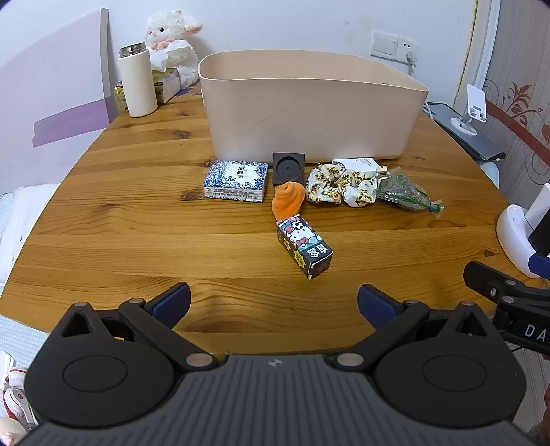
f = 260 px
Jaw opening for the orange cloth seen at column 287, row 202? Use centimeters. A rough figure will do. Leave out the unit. 3
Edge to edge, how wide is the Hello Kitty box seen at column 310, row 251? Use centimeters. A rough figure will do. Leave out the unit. 3
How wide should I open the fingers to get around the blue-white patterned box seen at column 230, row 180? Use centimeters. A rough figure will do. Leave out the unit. 6
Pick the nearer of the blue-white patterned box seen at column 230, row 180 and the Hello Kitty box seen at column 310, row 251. Hello Kitty box
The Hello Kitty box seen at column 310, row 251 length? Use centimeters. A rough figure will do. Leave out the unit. 5
